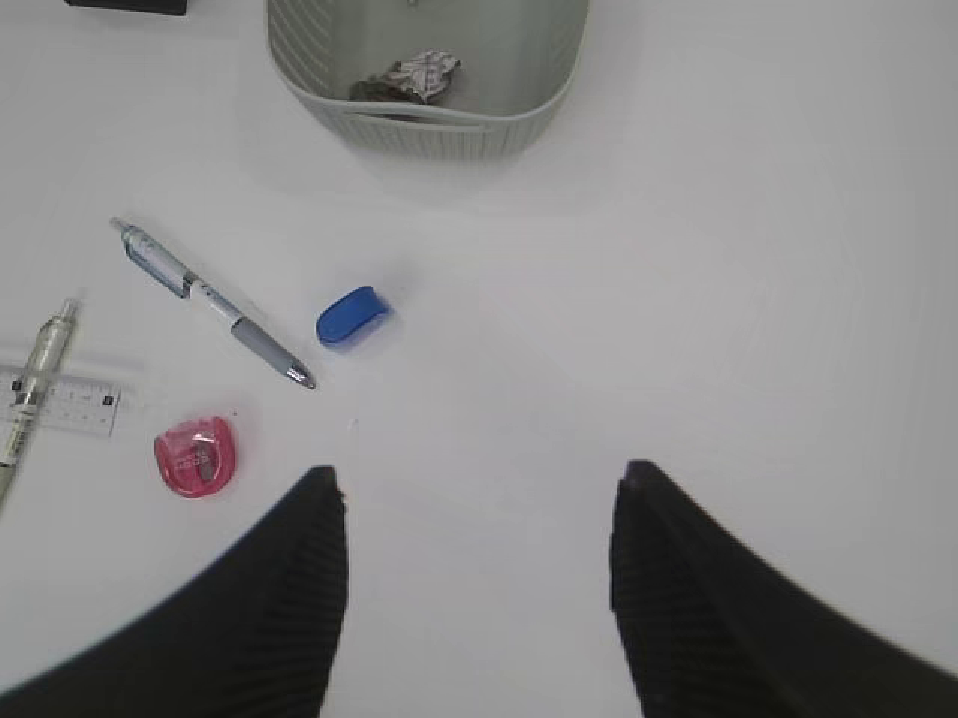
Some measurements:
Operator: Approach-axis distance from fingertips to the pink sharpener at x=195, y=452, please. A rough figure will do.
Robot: 9 inches
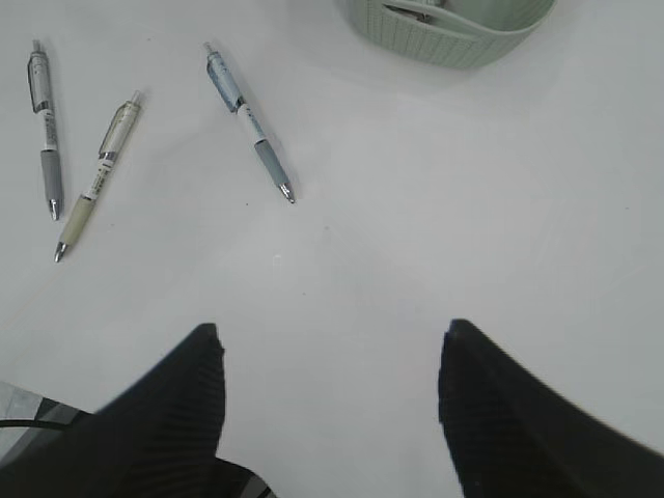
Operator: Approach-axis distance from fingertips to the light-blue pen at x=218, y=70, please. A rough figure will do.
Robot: 13 inches
